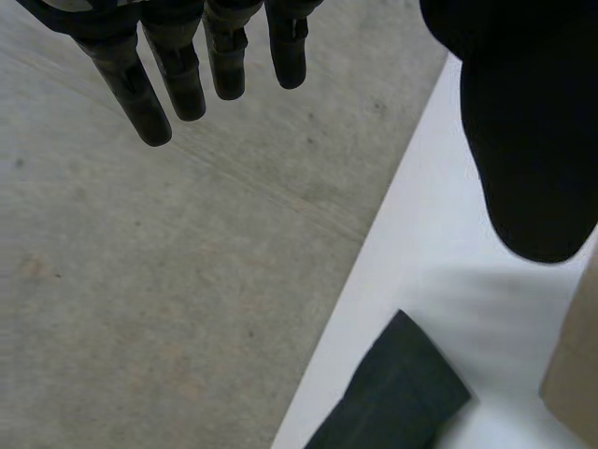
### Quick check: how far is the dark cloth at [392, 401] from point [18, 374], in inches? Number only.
19.2

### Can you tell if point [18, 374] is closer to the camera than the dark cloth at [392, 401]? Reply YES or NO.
NO

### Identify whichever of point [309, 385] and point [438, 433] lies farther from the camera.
point [309, 385]

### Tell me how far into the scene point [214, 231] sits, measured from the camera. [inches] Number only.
21.4

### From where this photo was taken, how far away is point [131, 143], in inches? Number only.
20.7

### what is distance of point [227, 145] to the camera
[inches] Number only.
21.9

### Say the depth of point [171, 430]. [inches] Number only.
20.2

